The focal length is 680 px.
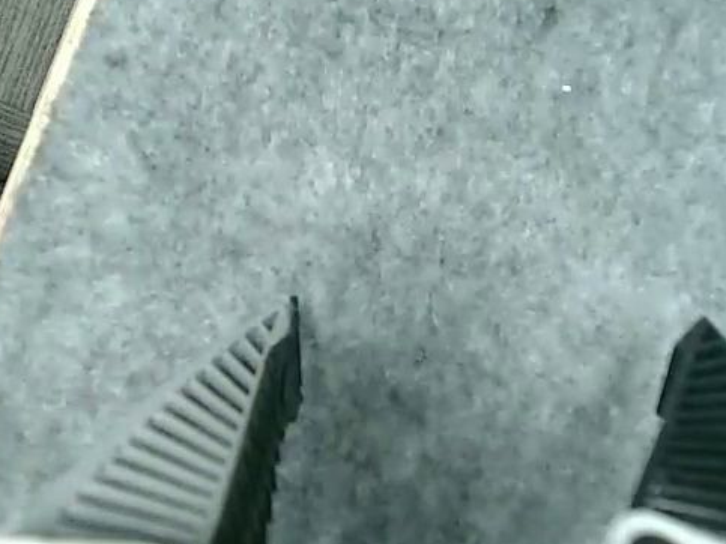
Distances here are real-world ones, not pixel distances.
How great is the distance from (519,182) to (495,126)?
14 millimetres

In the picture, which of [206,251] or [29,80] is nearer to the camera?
[206,251]

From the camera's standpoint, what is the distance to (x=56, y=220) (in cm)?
14.3

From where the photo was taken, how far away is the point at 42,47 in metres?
0.893

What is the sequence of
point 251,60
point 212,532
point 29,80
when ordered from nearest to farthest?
point 212,532 < point 251,60 < point 29,80

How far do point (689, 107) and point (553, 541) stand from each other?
0.106m

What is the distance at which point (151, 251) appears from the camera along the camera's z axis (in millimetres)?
146

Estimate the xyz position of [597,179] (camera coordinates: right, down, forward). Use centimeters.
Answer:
(5.4, -2.1, 15.6)

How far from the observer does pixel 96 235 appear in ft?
0.474

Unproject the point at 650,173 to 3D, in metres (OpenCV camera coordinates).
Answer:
(0.066, -0.023, 0.158)

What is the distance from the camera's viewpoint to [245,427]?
96 mm

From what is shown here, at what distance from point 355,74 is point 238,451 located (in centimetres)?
8.7

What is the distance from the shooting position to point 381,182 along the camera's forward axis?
0.150 m

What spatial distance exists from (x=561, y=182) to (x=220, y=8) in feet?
0.276

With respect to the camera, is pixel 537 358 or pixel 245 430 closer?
pixel 245 430

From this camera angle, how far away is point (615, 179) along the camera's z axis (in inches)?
6.18

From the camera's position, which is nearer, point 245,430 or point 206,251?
point 245,430

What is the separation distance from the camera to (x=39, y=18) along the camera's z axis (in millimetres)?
883

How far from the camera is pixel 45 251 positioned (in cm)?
14.4

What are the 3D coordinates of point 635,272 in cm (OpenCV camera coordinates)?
(6.3, 0.0, 16.1)

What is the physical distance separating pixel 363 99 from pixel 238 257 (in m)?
0.044

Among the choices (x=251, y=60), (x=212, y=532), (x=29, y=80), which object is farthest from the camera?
(x=29, y=80)
